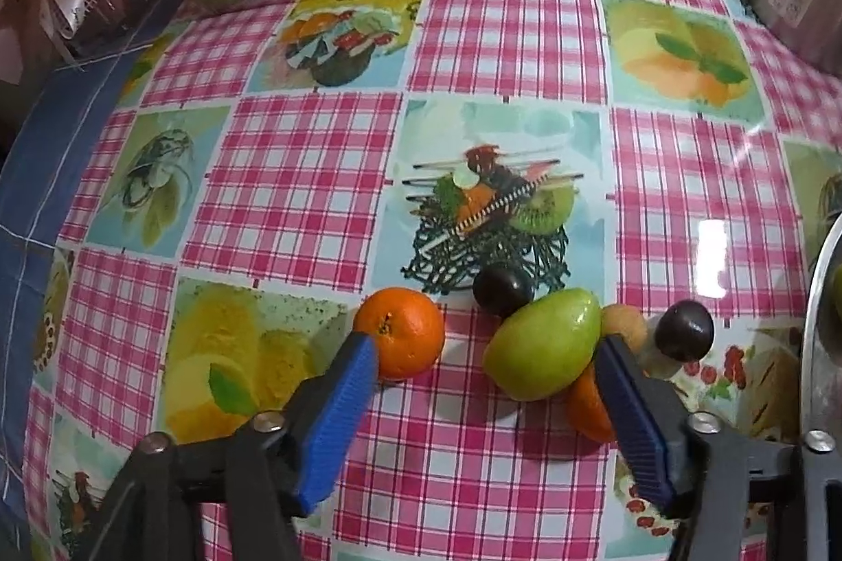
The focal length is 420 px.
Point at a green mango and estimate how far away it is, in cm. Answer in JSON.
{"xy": [540, 349], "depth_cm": 15.3}
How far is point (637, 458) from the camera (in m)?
0.08
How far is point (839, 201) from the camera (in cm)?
21.1
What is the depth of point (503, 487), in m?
0.16
